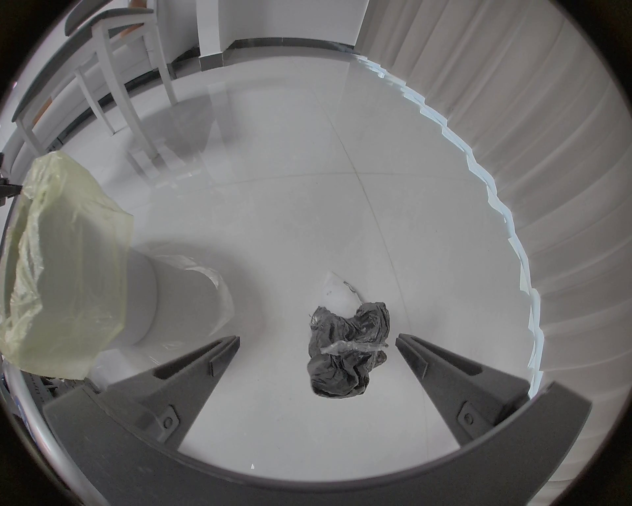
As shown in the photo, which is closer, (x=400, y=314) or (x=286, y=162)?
(x=400, y=314)

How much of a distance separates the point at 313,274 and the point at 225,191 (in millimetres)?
246

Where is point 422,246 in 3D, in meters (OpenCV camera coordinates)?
(0.237, -0.015, 0.342)

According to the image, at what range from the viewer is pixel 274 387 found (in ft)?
0.713

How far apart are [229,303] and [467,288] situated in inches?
20.41

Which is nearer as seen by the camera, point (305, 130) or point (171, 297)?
point (171, 297)

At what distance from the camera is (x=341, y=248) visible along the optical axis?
12.21 inches

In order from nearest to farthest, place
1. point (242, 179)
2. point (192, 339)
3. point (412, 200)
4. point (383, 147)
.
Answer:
point (192, 339)
point (242, 179)
point (412, 200)
point (383, 147)

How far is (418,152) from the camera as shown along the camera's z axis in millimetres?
478

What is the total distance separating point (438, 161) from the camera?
1.605 ft

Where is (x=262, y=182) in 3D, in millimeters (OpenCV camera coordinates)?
(-111, -150, 335)

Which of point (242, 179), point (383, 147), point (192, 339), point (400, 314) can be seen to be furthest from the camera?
point (383, 147)

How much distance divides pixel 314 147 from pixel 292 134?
7.5cm

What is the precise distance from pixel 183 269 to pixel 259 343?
183 millimetres

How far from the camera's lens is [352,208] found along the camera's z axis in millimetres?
344

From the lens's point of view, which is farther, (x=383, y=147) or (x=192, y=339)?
(x=383, y=147)

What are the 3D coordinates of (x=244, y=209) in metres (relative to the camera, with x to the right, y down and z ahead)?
(-0.136, -0.086, 0.308)

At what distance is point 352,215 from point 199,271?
30.5 centimetres

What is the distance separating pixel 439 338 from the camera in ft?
0.918

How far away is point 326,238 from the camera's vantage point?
0.312 metres

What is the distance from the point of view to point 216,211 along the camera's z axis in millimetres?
297

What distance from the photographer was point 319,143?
0.403m

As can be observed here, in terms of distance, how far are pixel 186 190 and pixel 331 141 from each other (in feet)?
1.255
